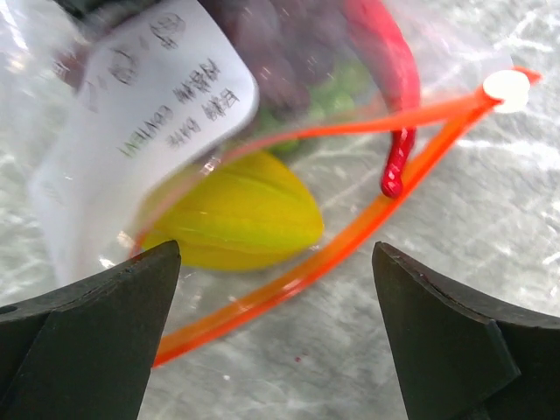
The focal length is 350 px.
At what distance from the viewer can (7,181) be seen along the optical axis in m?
0.206

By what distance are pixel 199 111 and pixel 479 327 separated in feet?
0.354

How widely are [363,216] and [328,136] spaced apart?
0.175ft

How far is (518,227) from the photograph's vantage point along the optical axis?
20.8 centimetres

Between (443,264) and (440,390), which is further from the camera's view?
(443,264)

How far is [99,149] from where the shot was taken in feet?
0.445

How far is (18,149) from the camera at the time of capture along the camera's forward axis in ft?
0.683

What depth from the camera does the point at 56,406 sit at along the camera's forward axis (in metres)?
0.075

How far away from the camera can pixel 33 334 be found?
65 millimetres

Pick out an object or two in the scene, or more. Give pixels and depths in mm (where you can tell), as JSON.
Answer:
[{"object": "red pepper", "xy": [385, 71]}, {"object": "white label", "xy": [150, 115], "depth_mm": 128}]

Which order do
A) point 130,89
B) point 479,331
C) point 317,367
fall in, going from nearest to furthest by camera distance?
point 479,331 → point 130,89 → point 317,367

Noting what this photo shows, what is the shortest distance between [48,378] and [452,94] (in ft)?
0.784

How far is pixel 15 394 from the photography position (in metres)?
0.064

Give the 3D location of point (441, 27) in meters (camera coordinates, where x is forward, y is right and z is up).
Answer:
(0.222, 0.101, 0.118)

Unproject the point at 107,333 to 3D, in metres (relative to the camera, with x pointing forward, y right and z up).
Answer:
(0.091, -0.048, -0.034)

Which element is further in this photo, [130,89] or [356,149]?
[356,149]

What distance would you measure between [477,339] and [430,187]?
0.514 ft

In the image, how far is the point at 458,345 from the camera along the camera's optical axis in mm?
74
